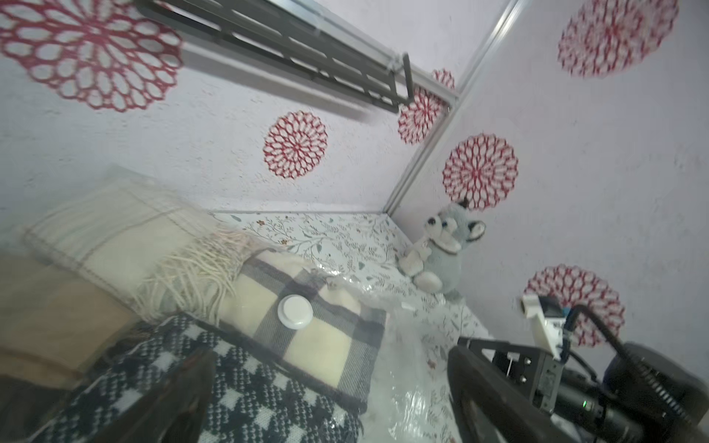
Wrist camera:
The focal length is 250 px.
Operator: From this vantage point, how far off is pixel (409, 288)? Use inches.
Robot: 24.2
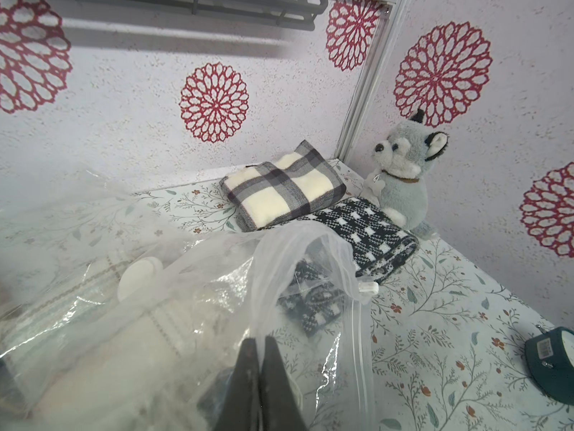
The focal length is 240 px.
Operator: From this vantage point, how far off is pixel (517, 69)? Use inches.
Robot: 19.1
